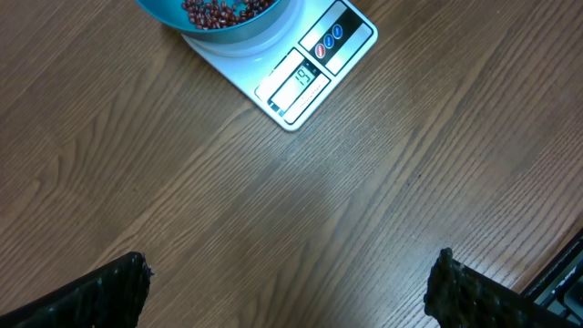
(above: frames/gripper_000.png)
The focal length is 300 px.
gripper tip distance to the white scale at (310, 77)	26.6 cm
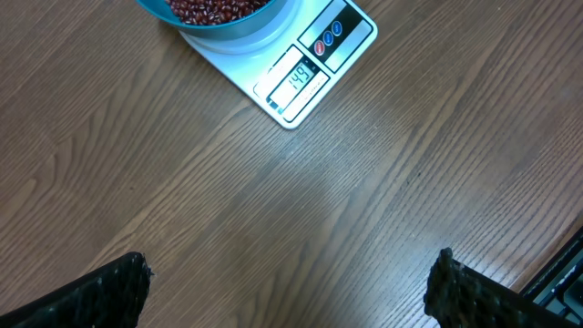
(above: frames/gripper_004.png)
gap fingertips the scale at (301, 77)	26.1 cm
